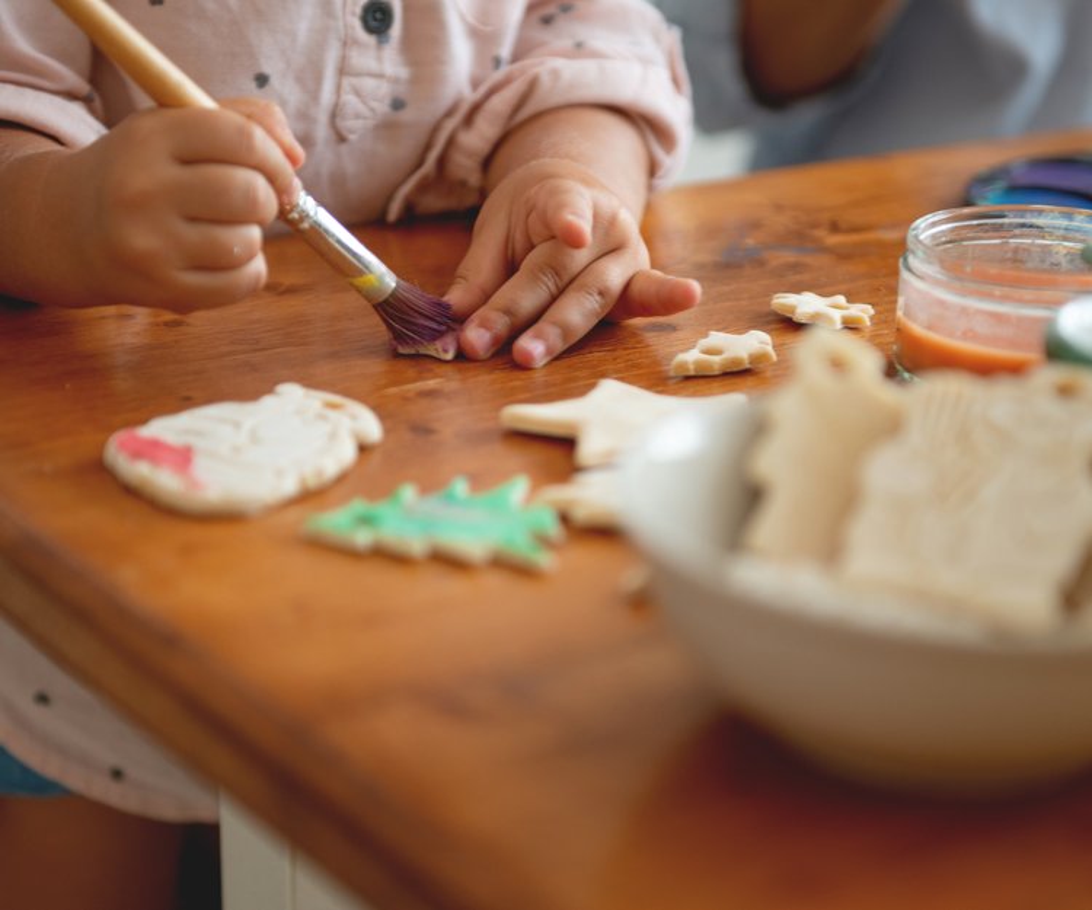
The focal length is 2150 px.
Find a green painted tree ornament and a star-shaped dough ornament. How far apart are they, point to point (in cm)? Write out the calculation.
Green painted tree ornament: at (446, 524), depth ≈ 52.8 cm
Star-shaped dough ornament: at (603, 417), depth ≈ 58.6 cm
Gap in the image plane ≈ 4.9 cm
Depth gap = 58.6 − 52.8 = 5.8 cm
Distance = √(gap in the image plane² + depth gap²) = √(4.9² + 5.8²) = 7.6 cm
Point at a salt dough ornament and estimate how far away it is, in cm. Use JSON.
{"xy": [242, 450], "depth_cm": 56.1}
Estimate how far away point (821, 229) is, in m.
0.800
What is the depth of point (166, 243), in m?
0.622
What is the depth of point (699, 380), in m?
0.630
